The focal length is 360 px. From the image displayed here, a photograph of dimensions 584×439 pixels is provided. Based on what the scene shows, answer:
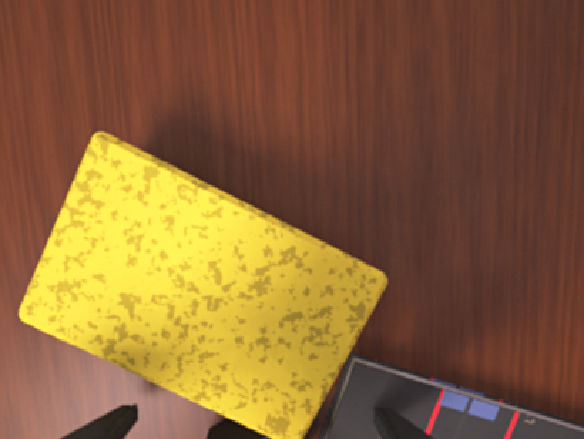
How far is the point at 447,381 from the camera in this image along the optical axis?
0.147 meters

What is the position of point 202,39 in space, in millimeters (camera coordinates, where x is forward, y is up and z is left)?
(144, 67, 34)

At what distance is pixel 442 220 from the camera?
147 millimetres

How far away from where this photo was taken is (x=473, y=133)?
5.83 inches

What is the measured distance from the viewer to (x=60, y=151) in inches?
5.59

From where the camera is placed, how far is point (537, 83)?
5.87 inches

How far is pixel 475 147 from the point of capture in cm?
14.8

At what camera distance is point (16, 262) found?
0.141 metres

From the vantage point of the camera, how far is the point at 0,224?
14.1cm

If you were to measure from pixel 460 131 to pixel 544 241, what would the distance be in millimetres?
57

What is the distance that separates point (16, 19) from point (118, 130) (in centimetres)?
5.5

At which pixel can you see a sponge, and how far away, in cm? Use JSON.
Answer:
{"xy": [198, 291], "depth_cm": 10.9}

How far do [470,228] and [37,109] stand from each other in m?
0.178

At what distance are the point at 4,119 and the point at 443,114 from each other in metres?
0.172

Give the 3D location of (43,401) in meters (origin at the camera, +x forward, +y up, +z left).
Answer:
(0.140, -0.079, 0.107)
